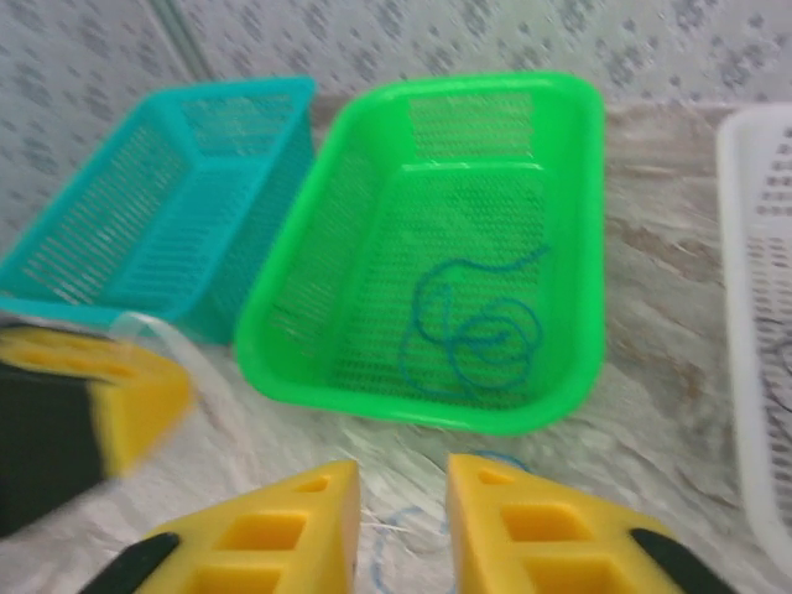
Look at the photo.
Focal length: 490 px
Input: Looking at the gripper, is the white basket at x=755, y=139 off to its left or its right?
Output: Right
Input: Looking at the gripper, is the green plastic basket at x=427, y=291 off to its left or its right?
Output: Right
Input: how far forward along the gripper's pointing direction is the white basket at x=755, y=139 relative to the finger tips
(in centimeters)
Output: Approx. 33 centimeters
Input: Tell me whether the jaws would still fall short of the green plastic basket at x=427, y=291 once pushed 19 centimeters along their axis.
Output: Yep
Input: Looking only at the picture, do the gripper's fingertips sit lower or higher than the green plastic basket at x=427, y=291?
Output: Lower
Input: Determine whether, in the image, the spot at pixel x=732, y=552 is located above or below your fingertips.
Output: Below
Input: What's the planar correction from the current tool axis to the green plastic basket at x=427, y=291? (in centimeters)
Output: Right 3 centimeters and down 12 centimeters
